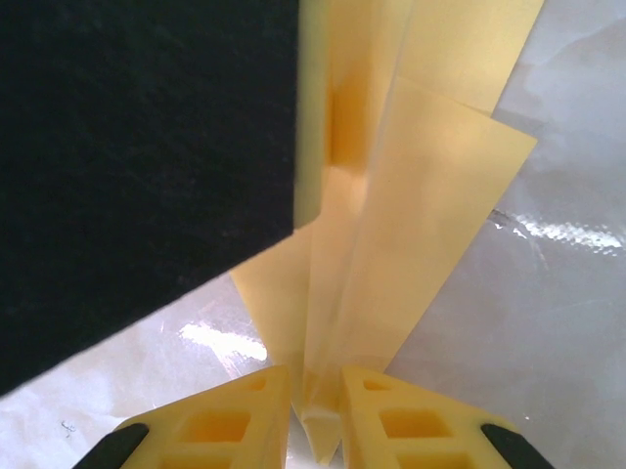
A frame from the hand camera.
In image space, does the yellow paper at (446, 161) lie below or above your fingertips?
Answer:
above
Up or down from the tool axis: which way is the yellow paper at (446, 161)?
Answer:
up
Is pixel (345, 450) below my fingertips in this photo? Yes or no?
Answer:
yes
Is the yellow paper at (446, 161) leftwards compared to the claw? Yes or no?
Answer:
no
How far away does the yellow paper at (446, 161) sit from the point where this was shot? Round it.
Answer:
8 cm
